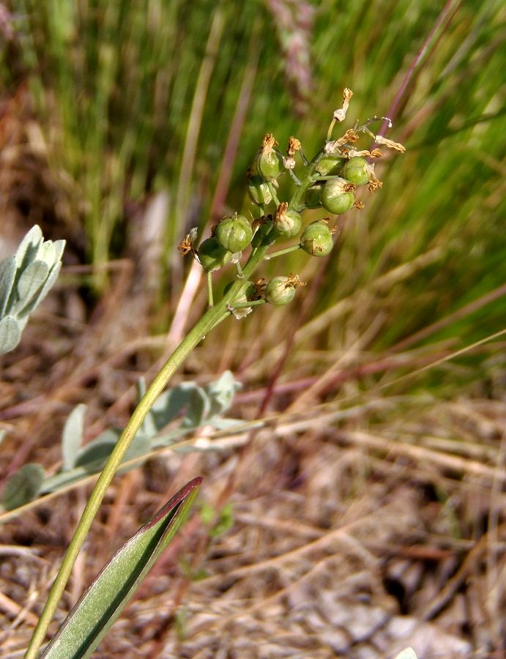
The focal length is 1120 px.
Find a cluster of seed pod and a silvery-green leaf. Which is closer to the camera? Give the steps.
Cluster of seed pod: at (285, 217), depth ≈ 19.5 cm
Silvery-green leaf: at (72, 436), depth ≈ 24.8 cm
Depths: 19.5 < 24.8
Closer to the camera: cluster of seed pod
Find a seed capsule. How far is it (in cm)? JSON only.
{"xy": [269, 159], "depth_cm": 20.2}
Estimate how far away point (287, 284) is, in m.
0.20
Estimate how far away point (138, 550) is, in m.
0.20
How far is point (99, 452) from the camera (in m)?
0.25
